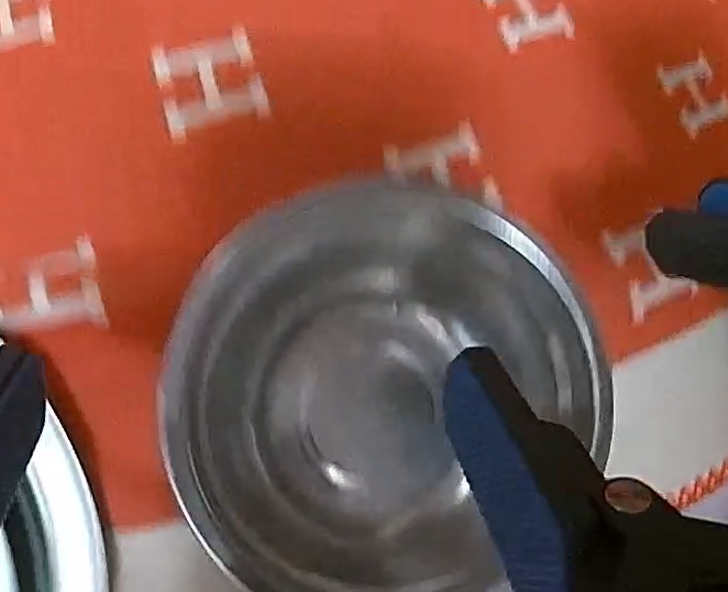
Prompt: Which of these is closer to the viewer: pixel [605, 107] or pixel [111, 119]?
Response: pixel [111, 119]

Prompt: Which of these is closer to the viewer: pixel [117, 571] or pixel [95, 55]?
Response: pixel [117, 571]

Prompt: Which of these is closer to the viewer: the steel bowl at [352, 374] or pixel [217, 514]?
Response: pixel [217, 514]

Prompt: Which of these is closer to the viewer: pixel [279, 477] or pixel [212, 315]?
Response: pixel [212, 315]

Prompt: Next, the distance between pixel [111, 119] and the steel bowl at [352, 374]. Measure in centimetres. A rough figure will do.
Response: 15

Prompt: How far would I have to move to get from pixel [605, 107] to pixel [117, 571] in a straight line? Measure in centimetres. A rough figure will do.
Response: 31

